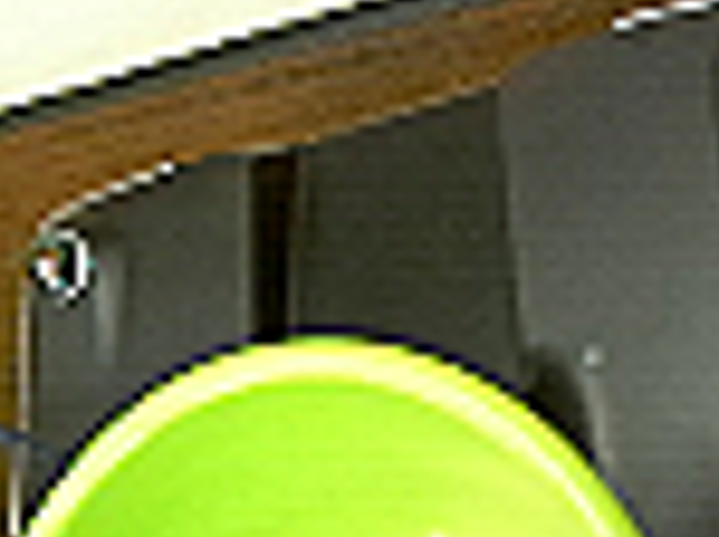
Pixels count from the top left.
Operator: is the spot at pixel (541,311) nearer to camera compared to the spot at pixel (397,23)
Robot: yep
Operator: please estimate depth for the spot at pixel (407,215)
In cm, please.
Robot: around 59.3cm
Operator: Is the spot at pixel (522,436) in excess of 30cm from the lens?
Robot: nope
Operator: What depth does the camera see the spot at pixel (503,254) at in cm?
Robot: around 53.3cm
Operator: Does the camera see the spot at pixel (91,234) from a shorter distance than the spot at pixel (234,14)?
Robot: yep
